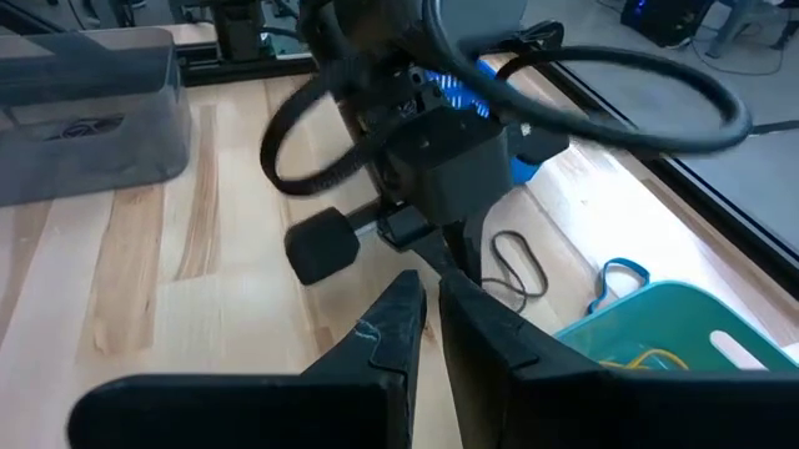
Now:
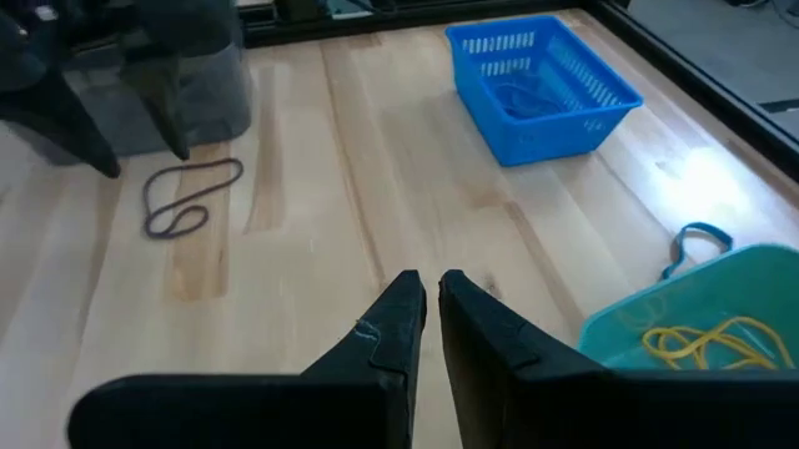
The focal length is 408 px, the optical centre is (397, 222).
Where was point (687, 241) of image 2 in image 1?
[610, 276]
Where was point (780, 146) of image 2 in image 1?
[688, 184]
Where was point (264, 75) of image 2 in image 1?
[205, 113]
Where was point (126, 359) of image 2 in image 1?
[29, 428]
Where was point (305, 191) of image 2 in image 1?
[241, 234]
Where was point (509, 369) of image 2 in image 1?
on the gripper
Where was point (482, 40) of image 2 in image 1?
hidden
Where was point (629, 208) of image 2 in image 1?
[558, 245]
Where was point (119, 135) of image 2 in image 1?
[39, 177]
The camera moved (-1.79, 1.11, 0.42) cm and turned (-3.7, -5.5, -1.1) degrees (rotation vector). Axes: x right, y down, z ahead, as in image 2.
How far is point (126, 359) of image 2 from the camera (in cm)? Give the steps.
Match in image 1: (29, 428)
Lens distortion: small
With the camera's turn undone = (29, 428) rotated by (3.7, 5.5, 1.1) degrees = (100, 376)
Shift in x = 100 − 126 = -26 px
Pixels from centre = 100 − 397 = -297 px
Depth = (focal length × move right − pixels from centre × move ahead) / shift = (408 × (-1.79) − (-297) × 0.42) / (-26) = (-730.32 − (-124.74)) / (-26) = -605.58 / (-26) = 23.3 cm
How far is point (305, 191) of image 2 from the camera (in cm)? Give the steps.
Match in image 1: (241, 234)
Lens distortion: small
With the camera's turn undone = (241, 234) rotated by (3.7, 5.5, 1.1) degrees = (284, 205)
Shift in x = 284 − 305 = -21 px
Pixels from centre = 284 − 397 = -113 px
Depth = (focal length × move right − pixels from centre × move ahead) / shift = (408 × (-1.79) − (-113) × 0.42) / (-21) = (-730.32 − (-47.46)) / (-21) = -682.86 / (-21) = 32.5 cm
